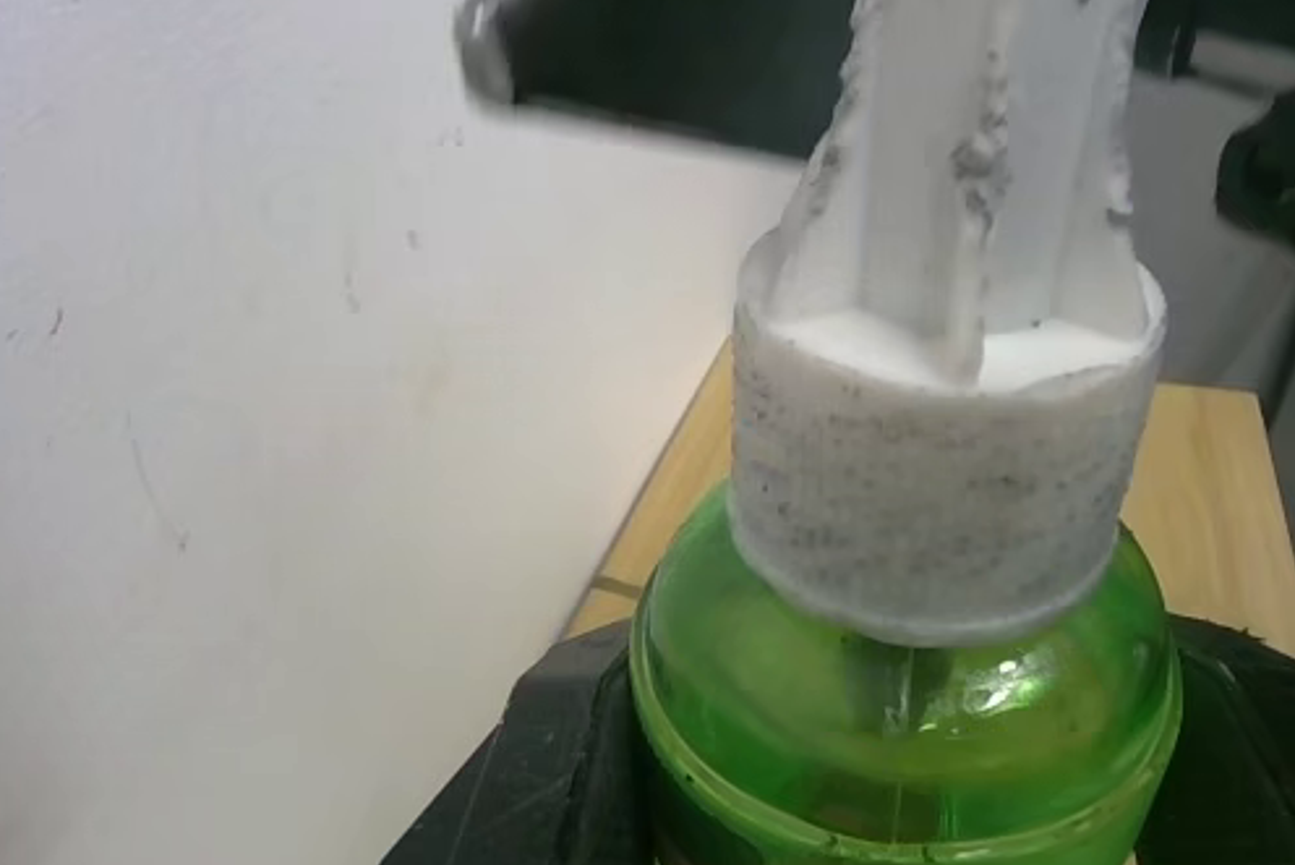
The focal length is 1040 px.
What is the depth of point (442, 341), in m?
0.302
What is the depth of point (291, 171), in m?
0.234
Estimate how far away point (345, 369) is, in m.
0.261
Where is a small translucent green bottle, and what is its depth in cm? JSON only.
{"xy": [899, 827], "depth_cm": 6.5}
